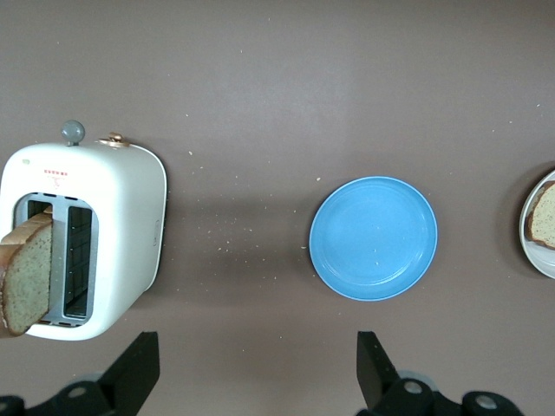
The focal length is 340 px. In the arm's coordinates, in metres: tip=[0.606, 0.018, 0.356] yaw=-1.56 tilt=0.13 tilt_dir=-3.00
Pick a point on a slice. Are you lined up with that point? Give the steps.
Slice: at (26, 249)
Going straight down, the gripper lands at: (269, 200)
Gap right in the picture: about -0.229 m
Gap up in the picture: about -0.003 m
Picture right, in the arm's axes = (cos(yaw), sin(yaw)) = (cos(-1.56), sin(-1.56)) = (0.011, -1.000)
Picture up, in the arm's axes = (-sin(yaw), cos(yaw)) = (1.000, 0.011)
Move = gap right * picture right + gap up * picture up = -0.229 * (0.011, -1.000) + (-0.003) * (1.000, 0.011) = (-0.006, 0.229) m
New position = tip + move = (0.606, 0.018) + (-0.006, 0.229) = (0.600, 0.247) m
Distance to move = sqrt((-0.006)^2 + 0.229^2) = 0.229 m
Lined up (within 0.02 m)? 0.229 >= 0.02, so no
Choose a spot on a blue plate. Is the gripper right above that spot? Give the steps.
Blue plate: at (375, 229)
Going straight down, the gripper lands at: (269, 200)
Gap right in the picture: about 0.165 m
Gap up in the picture: about -0.050 m
Picture right, in the arm's axes = (cos(yaw), sin(yaw)) = (cos(-1.56), sin(-1.56)) = (0.011, -1.000)
Picture up, in the arm's axes = (-sin(yaw), cos(yaw)) = (1.000, 0.011)
Move = gap right * picture right + gap up * picture up = 0.165 * (0.011, -1.000) + (-0.050) * (1.000, 0.011) = (-0.048, -0.166) m
New position = tip + move = (0.606, 0.018) + (-0.048, -0.166) = (0.558, -0.148) m
Distance to move = sqrt((-0.048)^2 + (-0.166)^2) = 0.173 m
Lined up (within 0.02 m)? 0.173 >= 0.02, so no
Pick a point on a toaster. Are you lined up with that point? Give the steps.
Toaster: at (102, 186)
Going straight down, the gripper lands at: (269, 200)
Gap right in the picture: about -0.171 m
Gap up in the picture: about 0.050 m
Picture right, in the arm's axes = (cos(yaw), sin(yaw)) = (cos(-1.56), sin(-1.56)) = (0.011, -1.000)
Picture up, in the arm's axes = (-sin(yaw), cos(yaw)) = (1.000, 0.011)
Move = gap right * picture right + gap up * picture up = -0.171 * (0.011, -1.000) + 0.050 * (1.000, 0.011) = (0.048, 0.172) m
New position = tip + move = (0.606, 0.018) + (0.048, 0.172) = (0.654, 0.190) m
Distance to move = sqrt(0.048^2 + 0.172^2) = 0.179 m
Lined up (within 0.02 m)? 0.179 >= 0.02, so no
